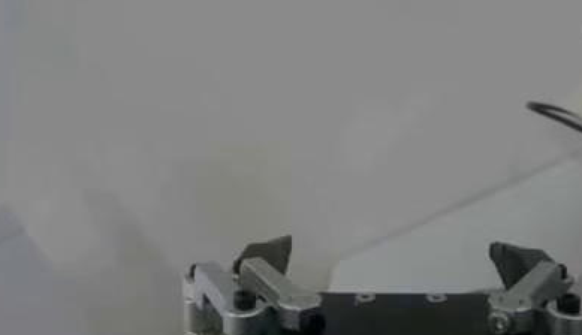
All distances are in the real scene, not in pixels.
I want to know how far the spot at pixel (x=326, y=138) is from the spot at pixel (x=410, y=180).
About 13.4 cm
depth of the spot at pixel (x=165, y=322)
About 79.8 cm
Work out whether the spot at pixel (x=410, y=180) or the spot at pixel (x=473, y=246) is the more distant one.
The spot at pixel (x=410, y=180)
Quick one: depth of the spot at pixel (x=326, y=138)?
About 68.7 cm
How far from the camera would you say the spot at pixel (x=482, y=21) is?
About 61.4 cm
From the camera, how far is the spot at pixel (x=454, y=105)?
About 65.3 cm
